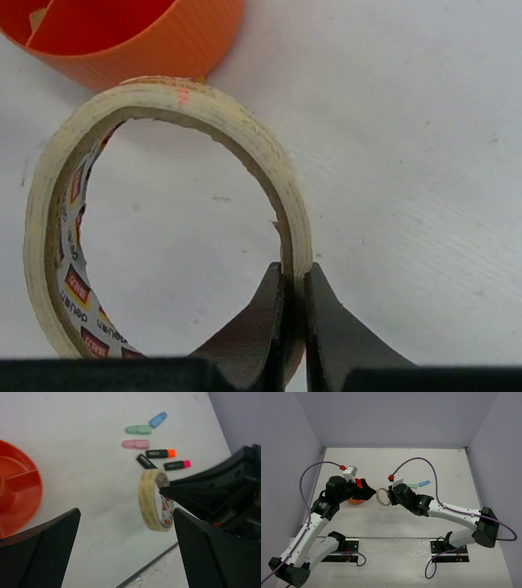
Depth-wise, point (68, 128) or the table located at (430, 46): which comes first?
Point (68, 128).
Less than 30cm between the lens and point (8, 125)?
No.
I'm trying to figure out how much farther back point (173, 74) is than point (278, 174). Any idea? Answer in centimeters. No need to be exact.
~20cm.
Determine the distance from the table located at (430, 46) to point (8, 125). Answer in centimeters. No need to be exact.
~32cm.
